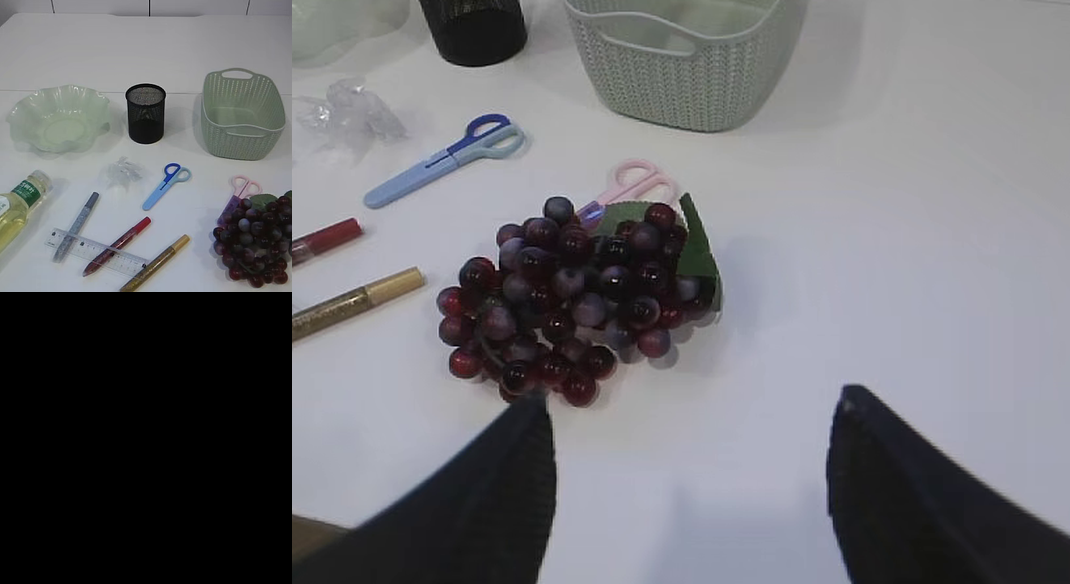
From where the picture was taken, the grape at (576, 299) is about 34.4 centimetres away.
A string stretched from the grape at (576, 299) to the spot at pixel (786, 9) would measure 27.1 centimetres.
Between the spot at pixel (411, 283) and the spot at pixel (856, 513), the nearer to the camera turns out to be the spot at pixel (856, 513).
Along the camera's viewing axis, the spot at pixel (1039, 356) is 37.3 centimetres out.
